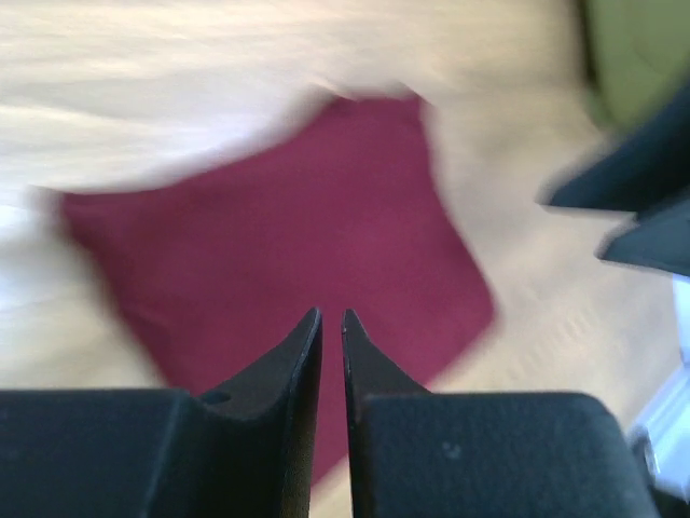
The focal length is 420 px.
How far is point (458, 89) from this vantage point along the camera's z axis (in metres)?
0.359

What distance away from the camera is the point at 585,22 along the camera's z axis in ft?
1.587

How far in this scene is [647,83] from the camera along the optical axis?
0.418 metres

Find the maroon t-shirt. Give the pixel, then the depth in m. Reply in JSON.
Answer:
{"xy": [291, 227], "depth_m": 0.255}

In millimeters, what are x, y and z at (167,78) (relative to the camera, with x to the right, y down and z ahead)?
(-97, -100, 224)

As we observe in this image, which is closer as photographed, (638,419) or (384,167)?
(384,167)

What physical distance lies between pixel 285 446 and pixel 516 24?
0.459 metres

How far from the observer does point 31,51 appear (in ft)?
0.626

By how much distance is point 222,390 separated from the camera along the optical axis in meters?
0.079

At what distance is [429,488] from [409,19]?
0.363m

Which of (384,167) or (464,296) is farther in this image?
(464,296)

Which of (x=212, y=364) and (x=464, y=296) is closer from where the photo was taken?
(x=212, y=364)

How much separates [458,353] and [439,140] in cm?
17.8

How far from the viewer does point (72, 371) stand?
20.1 cm

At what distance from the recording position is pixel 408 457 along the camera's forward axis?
30 mm

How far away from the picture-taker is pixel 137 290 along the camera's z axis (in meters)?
0.210

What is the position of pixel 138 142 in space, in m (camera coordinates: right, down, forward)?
(-0.108, -0.063, 0.217)

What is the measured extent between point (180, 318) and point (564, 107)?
450mm
